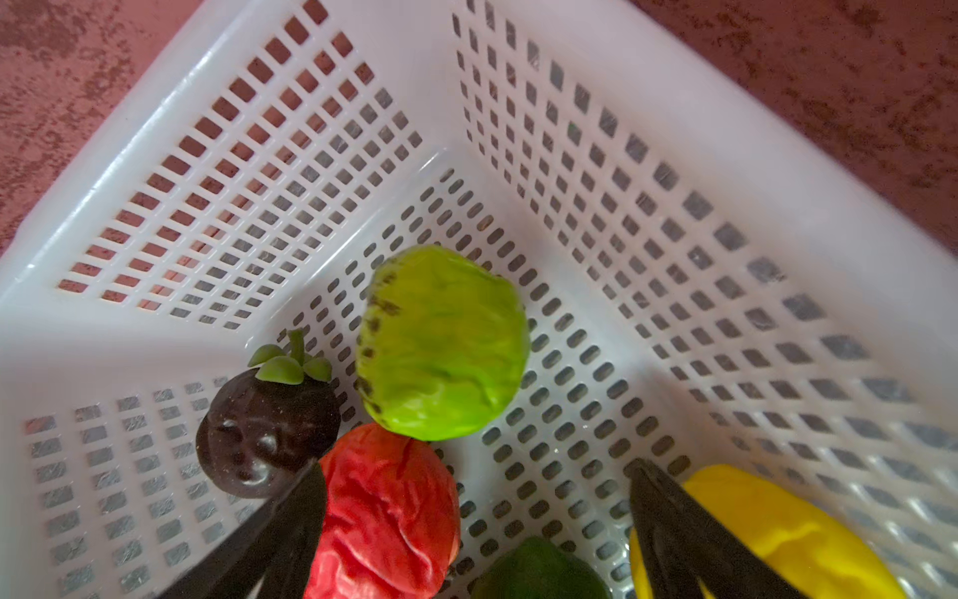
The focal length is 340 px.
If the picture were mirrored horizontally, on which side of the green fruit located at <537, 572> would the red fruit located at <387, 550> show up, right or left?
right
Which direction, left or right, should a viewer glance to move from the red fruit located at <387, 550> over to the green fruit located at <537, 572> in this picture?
right
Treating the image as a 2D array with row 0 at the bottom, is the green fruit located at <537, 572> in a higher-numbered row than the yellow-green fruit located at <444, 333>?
no
